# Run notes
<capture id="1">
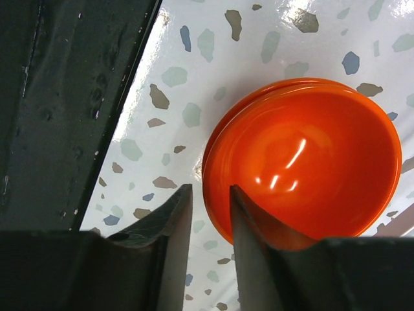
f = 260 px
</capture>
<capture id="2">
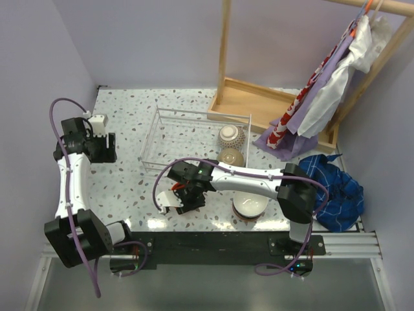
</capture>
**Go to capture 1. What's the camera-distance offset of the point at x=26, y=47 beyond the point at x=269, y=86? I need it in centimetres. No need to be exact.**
3 cm

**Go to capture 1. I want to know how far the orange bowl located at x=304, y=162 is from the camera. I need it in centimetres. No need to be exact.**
17 cm

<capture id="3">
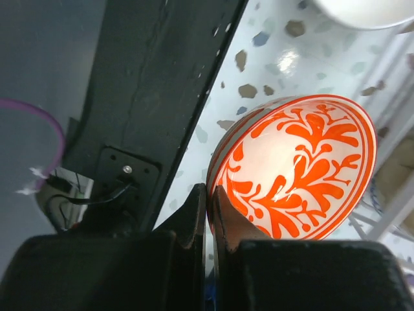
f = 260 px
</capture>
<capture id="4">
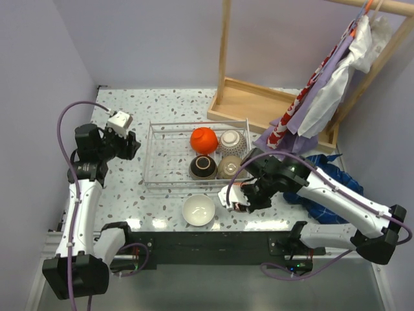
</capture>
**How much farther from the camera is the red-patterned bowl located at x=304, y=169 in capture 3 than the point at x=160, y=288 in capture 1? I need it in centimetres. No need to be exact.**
11 cm

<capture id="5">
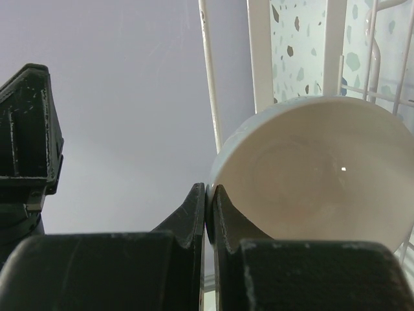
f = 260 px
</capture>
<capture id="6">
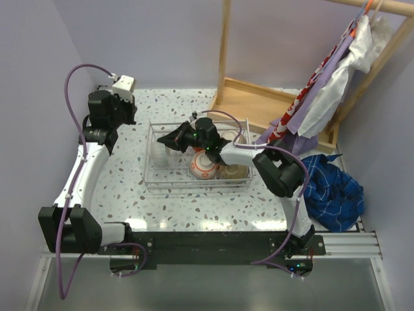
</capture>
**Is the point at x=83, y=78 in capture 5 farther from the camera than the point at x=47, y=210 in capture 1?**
Yes

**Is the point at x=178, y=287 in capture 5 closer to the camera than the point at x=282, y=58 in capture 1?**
Yes

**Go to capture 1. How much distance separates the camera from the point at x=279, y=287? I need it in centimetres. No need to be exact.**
5 cm

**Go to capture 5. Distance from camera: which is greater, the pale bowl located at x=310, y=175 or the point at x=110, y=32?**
The point at x=110, y=32

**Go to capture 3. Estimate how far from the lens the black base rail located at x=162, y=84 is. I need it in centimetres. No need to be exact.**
26 cm

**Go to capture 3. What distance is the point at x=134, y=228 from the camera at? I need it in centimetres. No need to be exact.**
32 cm

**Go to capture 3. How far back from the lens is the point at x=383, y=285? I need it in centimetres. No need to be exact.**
3 cm

